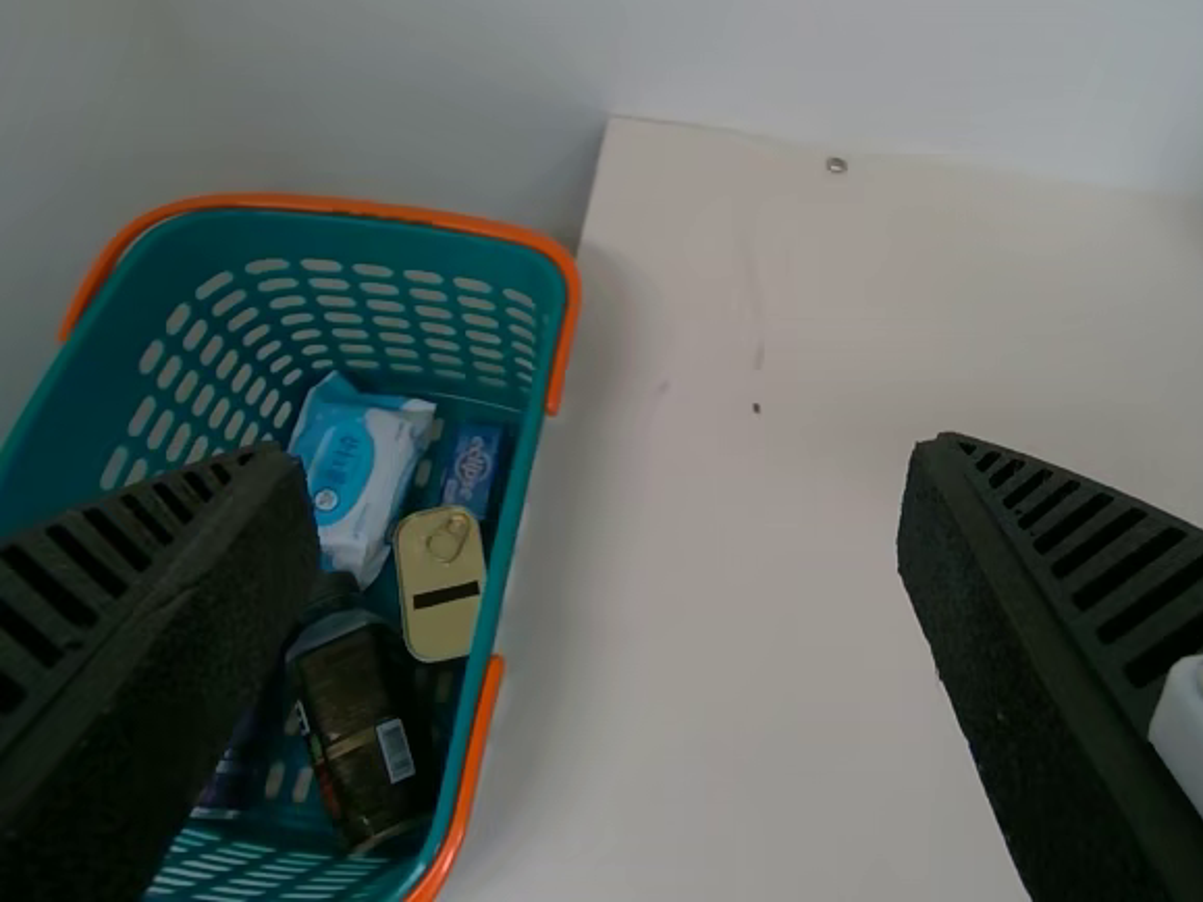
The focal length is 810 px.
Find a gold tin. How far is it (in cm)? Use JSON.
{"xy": [441, 585], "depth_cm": 52.6}
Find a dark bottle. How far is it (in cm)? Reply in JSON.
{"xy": [366, 726], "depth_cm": 46.6}
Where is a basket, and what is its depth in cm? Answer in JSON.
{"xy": [545, 354], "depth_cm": 43.4}
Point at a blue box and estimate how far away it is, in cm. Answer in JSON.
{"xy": [472, 466], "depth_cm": 59.2}
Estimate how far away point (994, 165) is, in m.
0.59
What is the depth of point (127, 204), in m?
0.57
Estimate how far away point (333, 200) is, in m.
0.50
